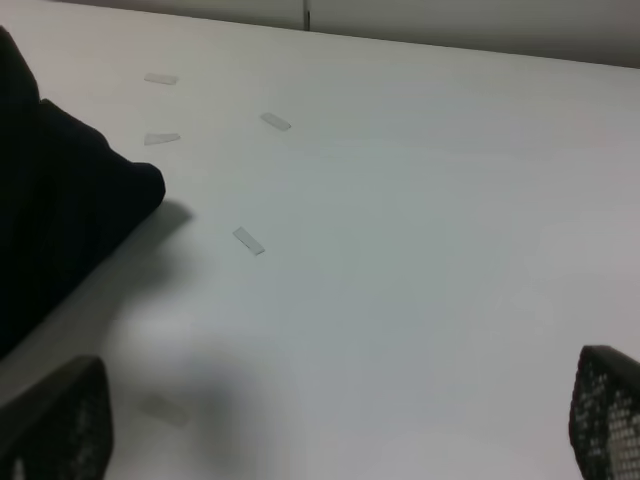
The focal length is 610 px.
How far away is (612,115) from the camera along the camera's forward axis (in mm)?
601

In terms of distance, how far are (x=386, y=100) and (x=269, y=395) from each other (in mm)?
335

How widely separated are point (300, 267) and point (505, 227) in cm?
17.2

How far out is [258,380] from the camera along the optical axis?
0.40 metres

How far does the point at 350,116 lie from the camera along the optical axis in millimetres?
589

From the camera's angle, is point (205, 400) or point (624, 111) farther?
point (624, 111)

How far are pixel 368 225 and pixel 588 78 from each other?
32.2 cm

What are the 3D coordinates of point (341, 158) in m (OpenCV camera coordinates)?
(0.017, -0.074, 0.548)

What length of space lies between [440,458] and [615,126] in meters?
0.39

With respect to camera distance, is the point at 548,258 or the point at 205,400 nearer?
the point at 205,400

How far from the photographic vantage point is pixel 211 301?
44.0 centimetres

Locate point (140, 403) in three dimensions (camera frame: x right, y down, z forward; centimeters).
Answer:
(-11.4, 10.3, 38.5)

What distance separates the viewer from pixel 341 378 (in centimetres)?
40.3

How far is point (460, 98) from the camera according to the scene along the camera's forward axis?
0.61m

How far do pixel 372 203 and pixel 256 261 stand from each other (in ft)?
0.37

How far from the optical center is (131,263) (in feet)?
1.50

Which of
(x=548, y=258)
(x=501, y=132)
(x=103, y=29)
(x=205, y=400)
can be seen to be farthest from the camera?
(x=103, y=29)

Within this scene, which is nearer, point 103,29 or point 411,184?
point 411,184

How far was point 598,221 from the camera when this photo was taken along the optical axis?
50.6 centimetres

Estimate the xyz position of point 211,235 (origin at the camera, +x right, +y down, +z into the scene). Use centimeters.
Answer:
(-8.8, -0.4, 48.2)

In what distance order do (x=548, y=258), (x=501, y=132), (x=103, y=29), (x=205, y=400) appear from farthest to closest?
(x=103, y=29)
(x=501, y=132)
(x=548, y=258)
(x=205, y=400)

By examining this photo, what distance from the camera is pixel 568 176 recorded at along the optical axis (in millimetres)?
541

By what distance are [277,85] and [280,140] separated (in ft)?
0.28
